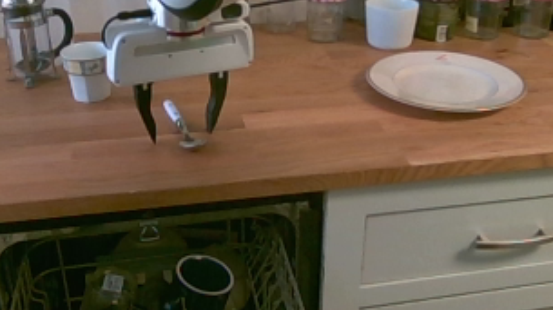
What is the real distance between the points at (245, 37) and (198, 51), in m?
0.07
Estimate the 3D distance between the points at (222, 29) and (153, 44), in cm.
9.3
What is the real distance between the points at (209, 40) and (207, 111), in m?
0.12
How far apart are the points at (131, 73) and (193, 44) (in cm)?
9.0
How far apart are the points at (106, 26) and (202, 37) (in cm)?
12.8
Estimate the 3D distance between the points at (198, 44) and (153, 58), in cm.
6.5
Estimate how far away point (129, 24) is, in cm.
93.4
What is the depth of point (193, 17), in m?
0.80
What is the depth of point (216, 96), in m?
1.03
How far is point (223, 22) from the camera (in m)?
0.95
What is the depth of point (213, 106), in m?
1.03
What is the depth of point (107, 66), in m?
0.95
